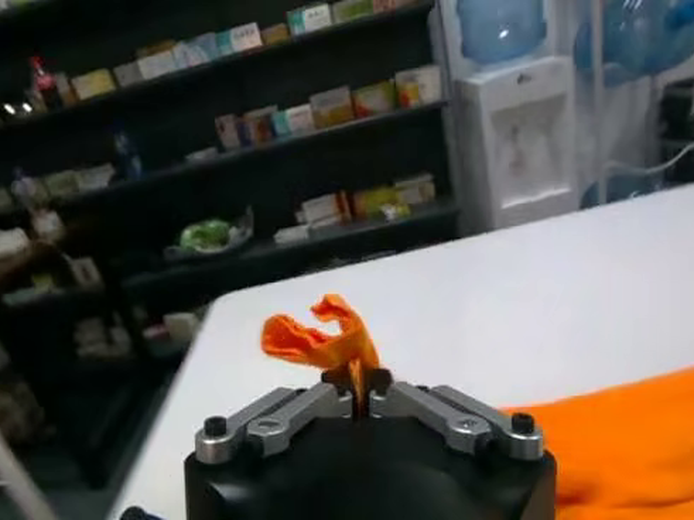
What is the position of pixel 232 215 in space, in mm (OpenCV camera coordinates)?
(-484, -187, 1953)

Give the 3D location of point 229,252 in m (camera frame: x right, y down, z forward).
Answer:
(-0.456, -0.030, 1.794)

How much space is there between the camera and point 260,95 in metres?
1.790

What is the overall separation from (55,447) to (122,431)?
24.5 centimetres

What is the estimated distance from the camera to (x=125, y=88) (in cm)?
156.7

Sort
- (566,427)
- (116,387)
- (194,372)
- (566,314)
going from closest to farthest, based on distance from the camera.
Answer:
(566,427), (566,314), (194,372), (116,387)

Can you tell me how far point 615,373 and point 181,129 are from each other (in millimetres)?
1804

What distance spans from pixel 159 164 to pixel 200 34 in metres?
0.523

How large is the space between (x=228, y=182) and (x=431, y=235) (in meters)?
0.870

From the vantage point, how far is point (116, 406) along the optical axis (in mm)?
1819

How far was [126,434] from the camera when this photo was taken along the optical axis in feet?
5.482

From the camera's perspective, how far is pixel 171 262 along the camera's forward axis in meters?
1.842

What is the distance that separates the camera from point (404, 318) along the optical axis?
0.515 m

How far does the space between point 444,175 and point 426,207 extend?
223mm

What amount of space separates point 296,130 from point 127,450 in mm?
1297

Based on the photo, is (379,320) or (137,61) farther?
(137,61)

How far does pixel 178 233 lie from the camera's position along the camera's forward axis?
197.5 cm

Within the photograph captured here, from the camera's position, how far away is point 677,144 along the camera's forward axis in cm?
173.3

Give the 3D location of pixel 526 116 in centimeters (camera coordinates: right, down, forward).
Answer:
(56.4, -45.1, 149.3)

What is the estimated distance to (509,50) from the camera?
4.906ft

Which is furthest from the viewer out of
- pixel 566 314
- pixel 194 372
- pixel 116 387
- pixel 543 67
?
pixel 116 387

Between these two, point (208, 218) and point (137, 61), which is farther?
point (208, 218)

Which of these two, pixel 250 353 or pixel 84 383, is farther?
pixel 84 383
